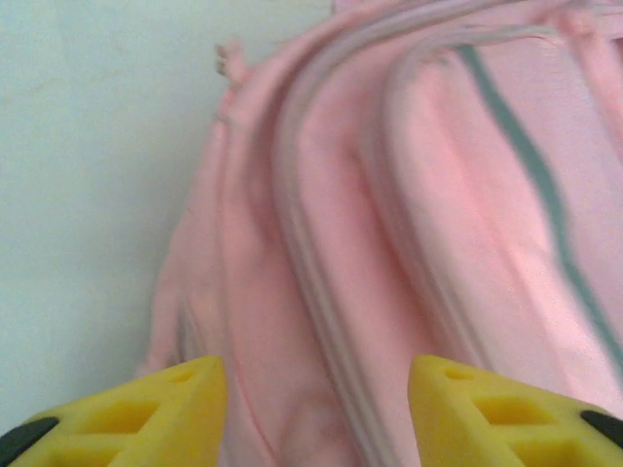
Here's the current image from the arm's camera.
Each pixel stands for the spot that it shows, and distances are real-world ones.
The Euclidean distance from pixel 546,328 to pixel 378,377 measures 5.6 centimetres.
Pixel 546,328 has a depth from the camera of 12.1 centimetres.
Seen from the camera, of pixel 266,260 and pixel 378,377 the further one is pixel 266,260.
Out of pixel 584,412 and pixel 196,42, closest to the camera is pixel 584,412.
The z-distance from the camera to pixel 343,268 is 12.6 centimetres.
The depth of pixel 454,315 is 11.6 centimetres.
